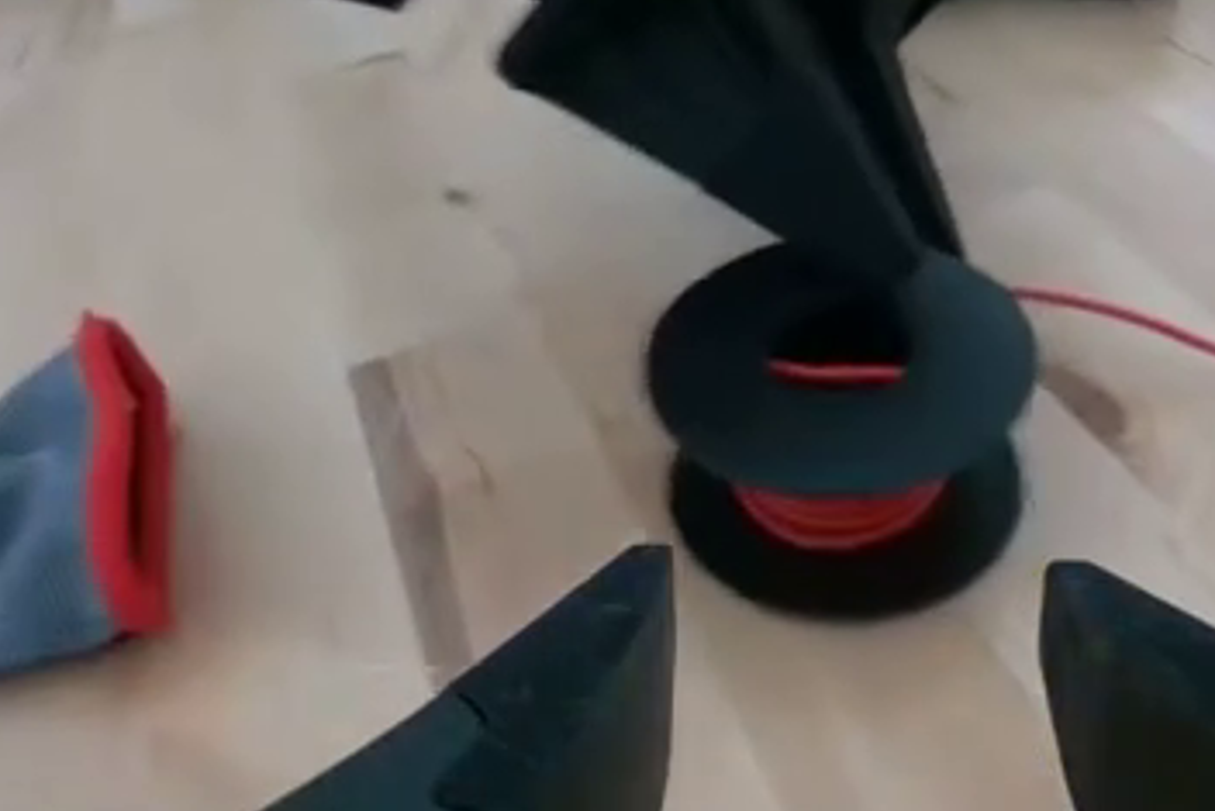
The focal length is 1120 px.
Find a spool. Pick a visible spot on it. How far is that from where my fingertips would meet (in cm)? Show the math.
Where the fingertips would meet: pixel (869, 599), depth ≈ 10.9 cm
Spool: pixel (774, 436), depth ≈ 17.9 cm
Ahead = object depth − fingertip depth = 17.9 − 10.9 = 7.0 cm
Right of the fingertips ≈ -0.8 cm
Down from the fingertips ≈ -1.4 cm
Distance = √(ahead² + right² + down²) = √(7.0² + (-0.8)² + (-1.4)²) = 7.2 cm
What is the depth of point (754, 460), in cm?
17.6
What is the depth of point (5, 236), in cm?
29.9
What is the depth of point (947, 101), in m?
0.315
